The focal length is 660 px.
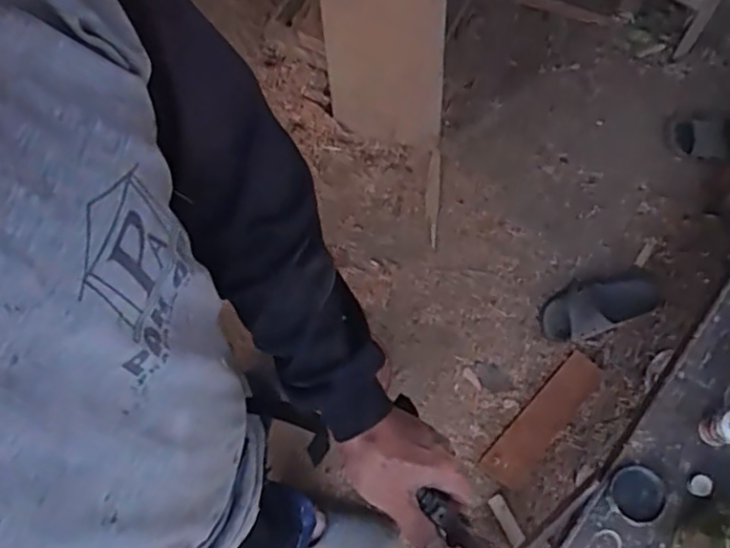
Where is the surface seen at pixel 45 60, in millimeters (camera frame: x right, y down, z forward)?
(-116, -78, 247)

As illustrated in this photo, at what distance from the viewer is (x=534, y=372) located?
1.46m

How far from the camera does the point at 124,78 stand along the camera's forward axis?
0.28 metres

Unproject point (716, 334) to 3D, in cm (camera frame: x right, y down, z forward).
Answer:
(53.2, 9.2, 97.5)

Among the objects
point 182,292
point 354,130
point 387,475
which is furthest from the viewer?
point 354,130

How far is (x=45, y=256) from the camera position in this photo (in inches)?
9.57

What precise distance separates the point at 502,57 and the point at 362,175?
1.734 ft

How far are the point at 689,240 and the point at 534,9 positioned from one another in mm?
818

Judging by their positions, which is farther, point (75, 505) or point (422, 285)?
point (422, 285)

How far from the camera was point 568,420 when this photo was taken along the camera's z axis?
142.3 cm

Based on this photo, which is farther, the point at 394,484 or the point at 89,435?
the point at 394,484

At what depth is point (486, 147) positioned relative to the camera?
5.607 feet

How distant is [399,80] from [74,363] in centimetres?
149.9

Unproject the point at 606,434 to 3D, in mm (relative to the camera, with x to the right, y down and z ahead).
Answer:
(527, 352, 1408)

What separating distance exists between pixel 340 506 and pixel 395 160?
0.86 m

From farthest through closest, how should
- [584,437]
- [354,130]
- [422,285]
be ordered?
1. [354,130]
2. [422,285]
3. [584,437]

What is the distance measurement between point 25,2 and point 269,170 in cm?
23.1

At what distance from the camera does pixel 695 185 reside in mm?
1576

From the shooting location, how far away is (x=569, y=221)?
159.5 cm

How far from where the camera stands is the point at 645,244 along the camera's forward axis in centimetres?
154.3

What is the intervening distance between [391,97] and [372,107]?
0.06 m

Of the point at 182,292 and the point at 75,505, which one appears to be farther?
the point at 182,292

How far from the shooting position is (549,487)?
1373 millimetres
